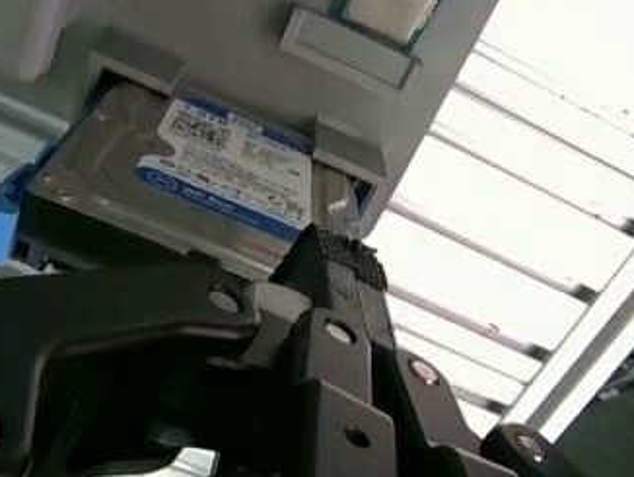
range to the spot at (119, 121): 26.4 cm
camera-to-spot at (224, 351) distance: 11.2 cm
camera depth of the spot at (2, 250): 19.8 cm
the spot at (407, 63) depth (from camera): 32.6 cm
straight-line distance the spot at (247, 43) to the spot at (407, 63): 6.7 cm
